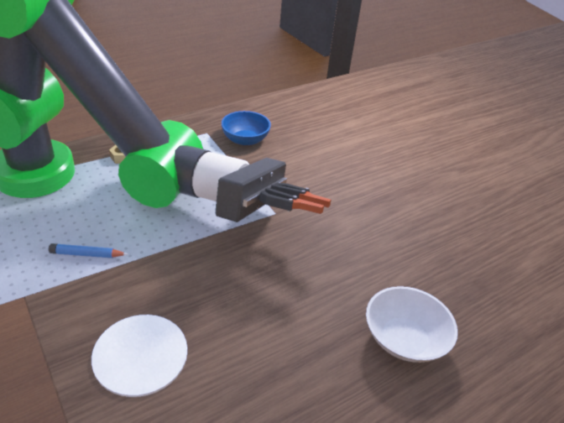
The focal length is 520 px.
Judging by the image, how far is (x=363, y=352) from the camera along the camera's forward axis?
60.8 centimetres

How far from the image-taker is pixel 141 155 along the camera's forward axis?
0.69 metres

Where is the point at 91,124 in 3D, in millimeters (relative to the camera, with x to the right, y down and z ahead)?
(-860, -391, 2301)

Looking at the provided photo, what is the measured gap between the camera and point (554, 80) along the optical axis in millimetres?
1220

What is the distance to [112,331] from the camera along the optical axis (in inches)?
23.40

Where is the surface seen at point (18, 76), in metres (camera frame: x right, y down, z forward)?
(-0.340, -0.173, 0.655)

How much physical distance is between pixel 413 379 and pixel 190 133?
0.45 meters

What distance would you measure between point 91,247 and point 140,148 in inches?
5.85

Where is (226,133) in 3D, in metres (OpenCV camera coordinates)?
(-0.097, -0.136, 0.893)

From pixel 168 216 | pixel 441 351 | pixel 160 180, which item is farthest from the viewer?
pixel 168 216

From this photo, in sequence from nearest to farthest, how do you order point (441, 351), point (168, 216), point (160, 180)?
point (441, 351) < point (160, 180) < point (168, 216)

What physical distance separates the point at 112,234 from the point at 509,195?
2.079 feet

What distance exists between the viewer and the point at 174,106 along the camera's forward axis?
8.137 feet

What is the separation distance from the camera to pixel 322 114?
3.351ft

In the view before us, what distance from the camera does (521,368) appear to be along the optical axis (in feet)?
2.00

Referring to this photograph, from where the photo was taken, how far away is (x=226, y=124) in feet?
3.04

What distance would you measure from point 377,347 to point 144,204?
1.246ft

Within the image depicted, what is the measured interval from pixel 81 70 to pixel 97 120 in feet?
0.24

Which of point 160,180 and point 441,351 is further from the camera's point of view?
point 160,180

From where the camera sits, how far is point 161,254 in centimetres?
69.9

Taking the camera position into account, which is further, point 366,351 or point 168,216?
point 168,216

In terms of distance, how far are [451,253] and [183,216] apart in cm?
39.1
